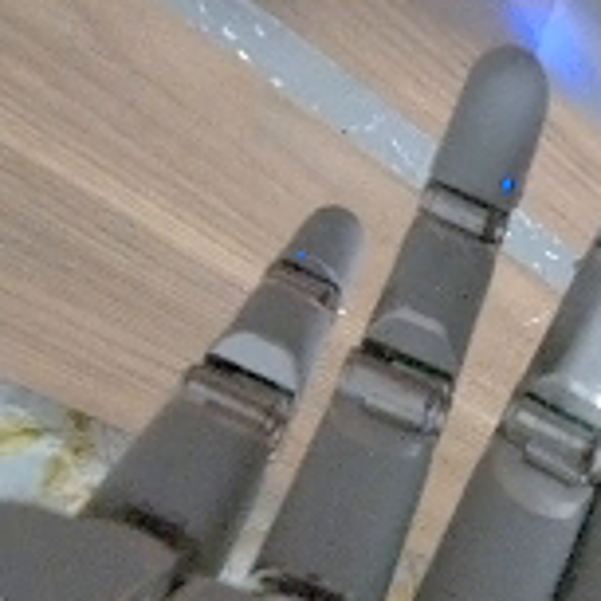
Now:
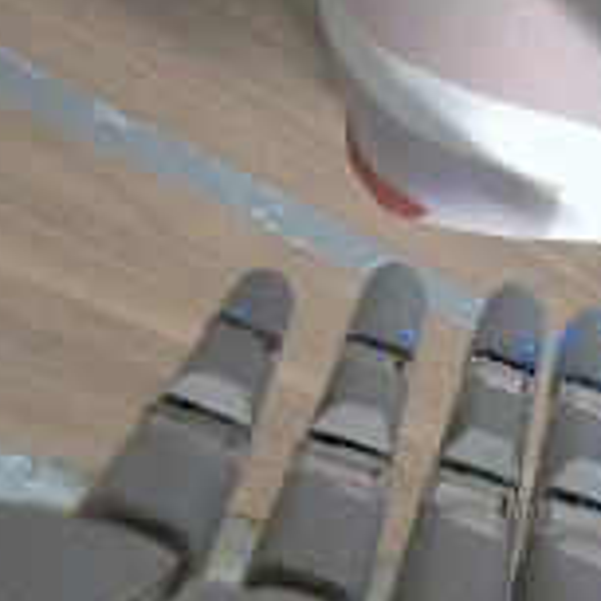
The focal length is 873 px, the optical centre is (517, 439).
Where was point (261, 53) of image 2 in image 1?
out of view
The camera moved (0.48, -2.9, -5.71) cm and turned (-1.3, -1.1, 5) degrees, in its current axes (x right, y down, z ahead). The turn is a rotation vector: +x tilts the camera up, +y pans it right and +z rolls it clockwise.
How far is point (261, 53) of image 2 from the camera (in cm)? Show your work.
Same point in image 1: out of view, so can't triangulate
Depth by eye ≈ 23.1 cm
